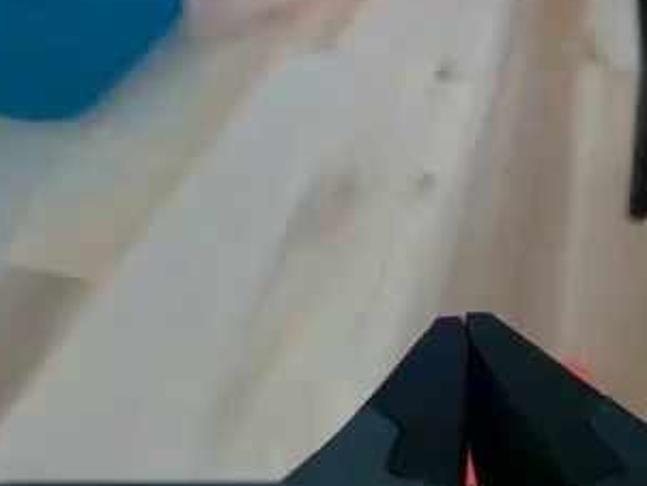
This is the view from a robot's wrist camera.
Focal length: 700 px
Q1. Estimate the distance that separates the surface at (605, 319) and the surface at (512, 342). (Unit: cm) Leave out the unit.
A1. 11.6

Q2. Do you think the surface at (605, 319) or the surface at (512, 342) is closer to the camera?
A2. surface at (512, 342)

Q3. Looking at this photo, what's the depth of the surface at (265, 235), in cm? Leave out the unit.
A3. 22.2

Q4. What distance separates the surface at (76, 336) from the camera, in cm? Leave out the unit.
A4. 19.5

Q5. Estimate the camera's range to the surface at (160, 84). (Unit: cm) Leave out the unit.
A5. 28.9

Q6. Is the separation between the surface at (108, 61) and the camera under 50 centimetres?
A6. Yes.

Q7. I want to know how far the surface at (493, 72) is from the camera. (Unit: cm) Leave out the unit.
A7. 29.3

